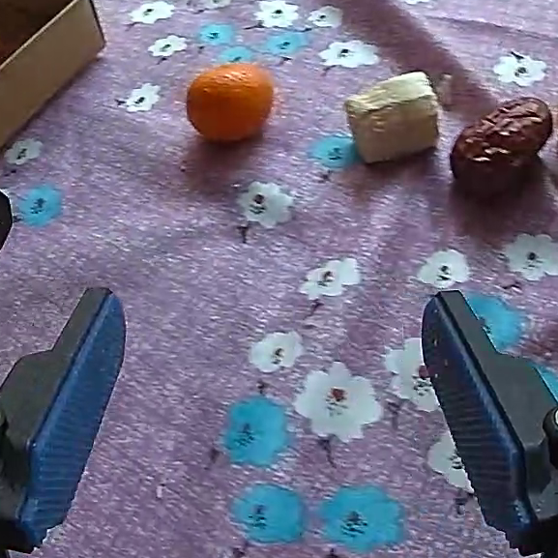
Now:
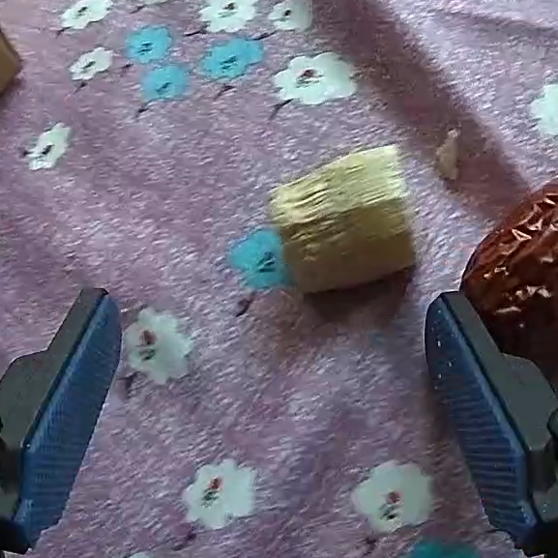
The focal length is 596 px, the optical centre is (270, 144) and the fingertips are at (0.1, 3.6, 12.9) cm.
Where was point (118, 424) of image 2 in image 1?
[237, 259]
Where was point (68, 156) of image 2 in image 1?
[161, 102]
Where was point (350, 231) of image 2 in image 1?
[402, 114]
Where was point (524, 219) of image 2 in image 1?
[490, 115]
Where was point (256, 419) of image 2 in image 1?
[346, 236]
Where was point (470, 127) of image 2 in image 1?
[459, 72]
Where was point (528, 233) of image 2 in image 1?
[492, 122]
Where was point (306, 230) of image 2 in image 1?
[376, 113]
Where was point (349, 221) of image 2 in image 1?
[401, 108]
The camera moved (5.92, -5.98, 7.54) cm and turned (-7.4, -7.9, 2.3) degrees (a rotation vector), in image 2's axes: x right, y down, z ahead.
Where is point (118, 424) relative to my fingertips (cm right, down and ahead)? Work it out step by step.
Match in image 1: (237, 259)
Lens distortion: too large to triangulate
Estimated depth: about 13.9 cm
Right of the camera: about -4.0 cm
Down from the camera: about 7.3 cm
Offset = (right, down, depth) - fingertips = (-4.0, 7.3, 13.9) - (0.1, 3.6, 12.9) = (-4.1, 3.7, 1.0) cm
Between the fingers? no
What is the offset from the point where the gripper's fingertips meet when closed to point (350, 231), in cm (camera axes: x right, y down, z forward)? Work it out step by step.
Match in image 1: (402, 114)
Lens distortion: small
With the camera's turn undone = (402, 114) rotated by (7.4, 7.9, -2.3) degrees = (491, 26)
Shift in y = 26 - 231 = -205 px
Pixels from centre = 26 - 144 = -118 px
Depth = (focal length * move down - pixels from centre * move ahead) / shift = (596 * (-5.98) - (-118) * 7.54) / (-205) = (-3564.08 - (-889.72)) / (-205) = -2674.36 / (-205) = 13.0 cm
Right of the camera = (x - centre x) * depth / focal length = (350 - 270) * 13.0 / 596 = 1.7 cm
Down from the camera = (y - centre y) * depth / focal length = (231 - 144) * 13.0 / 596 = 1.9 cm
Offset = (right, down, depth) - fingertips = (1.7, 1.9, 13.0) - (0.1, 3.6, 12.9) = (1.6, -1.7, 0.1) cm
Between the fingers? maybe
